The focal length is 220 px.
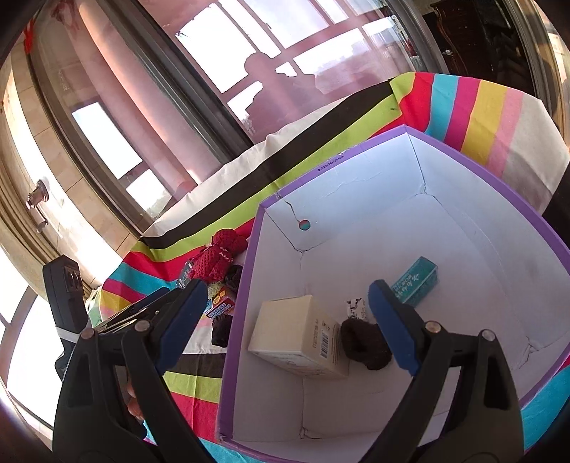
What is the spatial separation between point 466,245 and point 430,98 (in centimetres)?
21.4

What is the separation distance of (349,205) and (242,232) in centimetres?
26.8

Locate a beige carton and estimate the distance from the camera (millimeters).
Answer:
[299,335], 140 millimeters

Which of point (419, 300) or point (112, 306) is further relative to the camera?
point (112, 306)

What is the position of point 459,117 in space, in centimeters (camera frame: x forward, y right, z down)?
(17.6, 19.8, -12.1)

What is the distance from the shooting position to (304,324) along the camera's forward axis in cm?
14.5

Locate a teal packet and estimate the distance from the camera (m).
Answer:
(415,281), 0.180 m

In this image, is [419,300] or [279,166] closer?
[419,300]

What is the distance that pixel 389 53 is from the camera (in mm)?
417

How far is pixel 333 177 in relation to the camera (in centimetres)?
29.6

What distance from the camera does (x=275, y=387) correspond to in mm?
157

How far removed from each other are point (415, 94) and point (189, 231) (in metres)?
0.611

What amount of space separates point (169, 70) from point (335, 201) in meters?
0.457

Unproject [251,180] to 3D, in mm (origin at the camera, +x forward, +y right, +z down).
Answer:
(453, -80, -88)

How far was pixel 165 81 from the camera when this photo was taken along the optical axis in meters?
0.350

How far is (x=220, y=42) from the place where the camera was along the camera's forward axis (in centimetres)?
38.6

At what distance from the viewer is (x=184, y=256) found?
0.566 m

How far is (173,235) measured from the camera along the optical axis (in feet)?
1.927

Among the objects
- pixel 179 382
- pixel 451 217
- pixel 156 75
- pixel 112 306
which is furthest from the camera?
pixel 112 306
